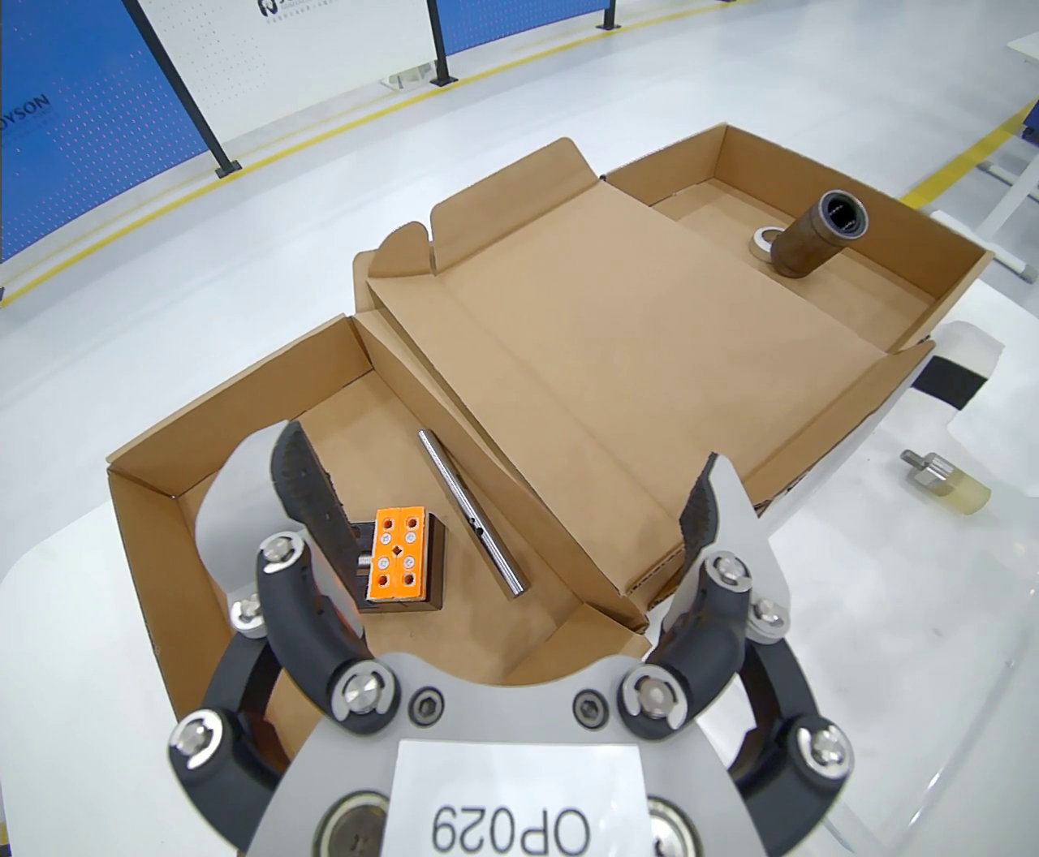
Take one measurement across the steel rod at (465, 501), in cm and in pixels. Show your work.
Actual size ≈ 15.2 cm
Endpoints: (421, 429), (522, 594)
Size in pixels = √((522 - 421)² + (594 - 429)²) = 193 px
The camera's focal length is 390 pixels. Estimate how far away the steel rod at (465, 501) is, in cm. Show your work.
Distance from the camera = focal length × actual size / size in pixels = 390 × 15.2 / 193 = 30.7 cm
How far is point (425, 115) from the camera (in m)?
2.30
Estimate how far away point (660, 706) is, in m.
0.06
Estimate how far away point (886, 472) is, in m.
0.29
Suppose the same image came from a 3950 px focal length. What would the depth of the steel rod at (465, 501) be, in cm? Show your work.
Distance from the camera = focal length × actual size / size in pixels = 3950 × 15.2 / 193 = 311.1 cm
